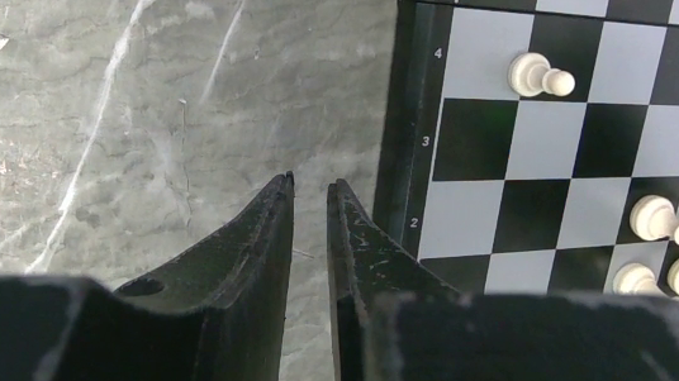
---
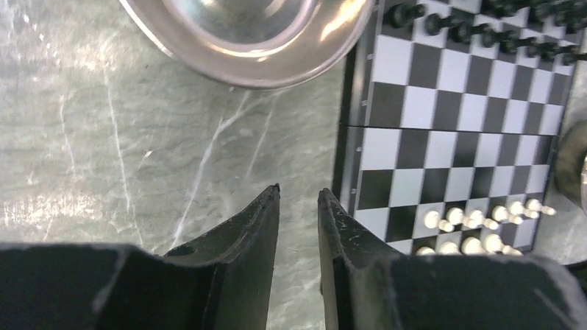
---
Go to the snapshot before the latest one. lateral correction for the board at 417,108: right
